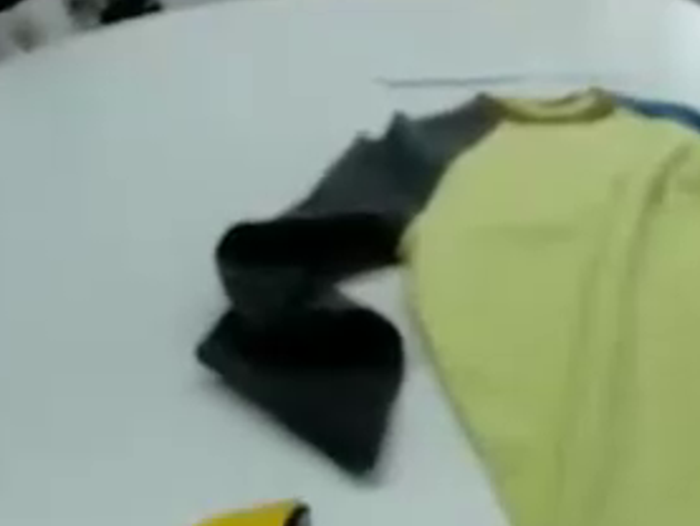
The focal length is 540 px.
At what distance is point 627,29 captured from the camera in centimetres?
67.6

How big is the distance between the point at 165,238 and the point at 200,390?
12.9 cm

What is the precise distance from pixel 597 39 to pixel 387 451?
2.099 feet

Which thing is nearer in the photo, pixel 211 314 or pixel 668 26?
pixel 211 314

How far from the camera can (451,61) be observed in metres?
0.544

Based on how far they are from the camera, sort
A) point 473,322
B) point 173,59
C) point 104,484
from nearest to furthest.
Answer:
1. point 104,484
2. point 473,322
3. point 173,59

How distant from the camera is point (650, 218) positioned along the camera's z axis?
0.290 m

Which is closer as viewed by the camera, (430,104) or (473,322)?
(473,322)

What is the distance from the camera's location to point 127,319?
0.275 metres

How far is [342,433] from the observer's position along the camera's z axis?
197 mm

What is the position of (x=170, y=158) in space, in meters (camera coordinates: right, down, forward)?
(-0.151, -0.084, 0.420)

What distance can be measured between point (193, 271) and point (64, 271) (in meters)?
0.102

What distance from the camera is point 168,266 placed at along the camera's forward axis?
0.307 meters

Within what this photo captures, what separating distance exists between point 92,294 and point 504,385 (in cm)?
23.8

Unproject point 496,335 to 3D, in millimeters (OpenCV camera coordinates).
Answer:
(65, 33, 234)

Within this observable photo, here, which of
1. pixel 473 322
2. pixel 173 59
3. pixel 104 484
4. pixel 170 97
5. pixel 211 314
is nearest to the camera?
pixel 104 484

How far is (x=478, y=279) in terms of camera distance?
263mm

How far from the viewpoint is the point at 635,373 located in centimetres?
20.5

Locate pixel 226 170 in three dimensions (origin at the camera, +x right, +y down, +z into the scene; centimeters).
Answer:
(-9.4, -6.7, 38.9)

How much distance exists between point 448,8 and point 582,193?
1.827 feet

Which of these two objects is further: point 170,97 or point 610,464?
point 170,97

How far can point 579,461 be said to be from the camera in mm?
178

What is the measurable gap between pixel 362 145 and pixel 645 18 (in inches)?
26.67
